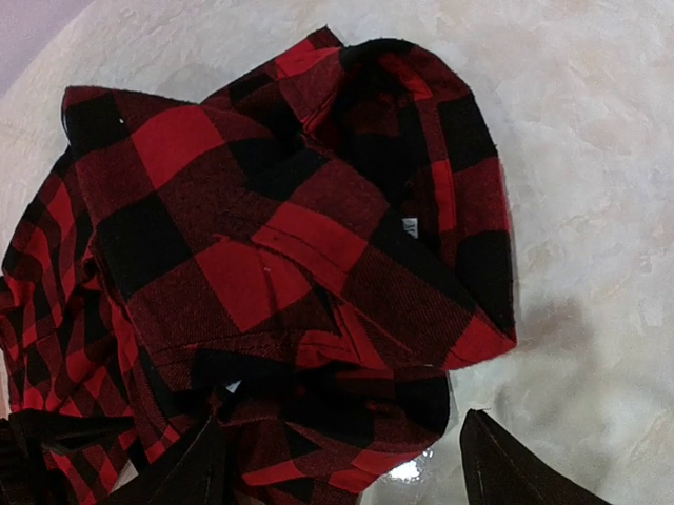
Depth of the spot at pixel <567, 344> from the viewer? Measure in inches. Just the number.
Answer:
6.0
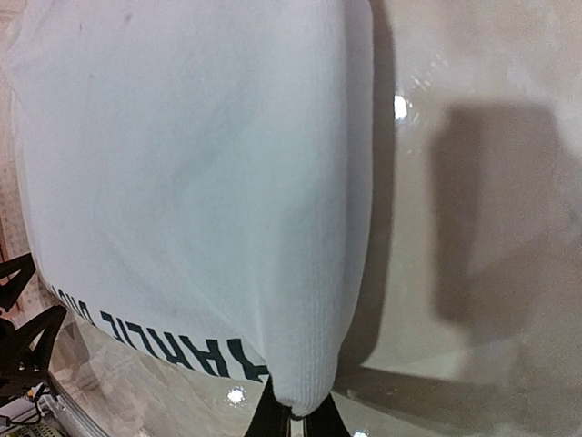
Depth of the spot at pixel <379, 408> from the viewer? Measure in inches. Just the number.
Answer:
3.4
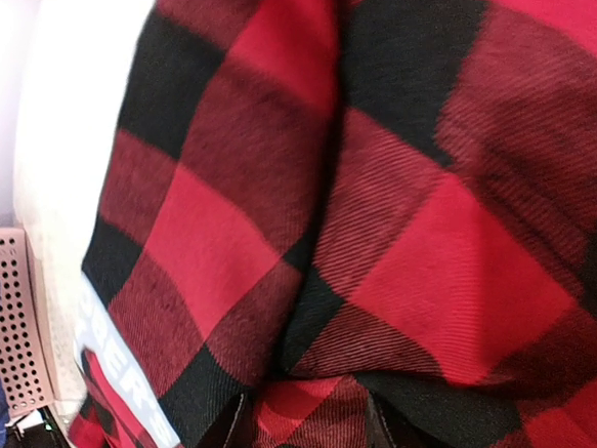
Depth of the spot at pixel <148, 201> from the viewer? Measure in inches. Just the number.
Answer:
4.8
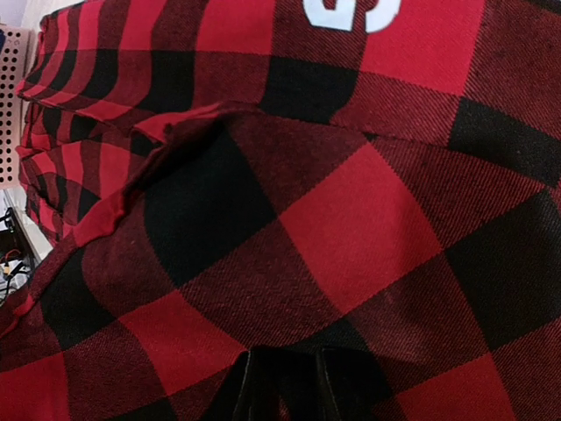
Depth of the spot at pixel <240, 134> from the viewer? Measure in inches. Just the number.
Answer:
4.2
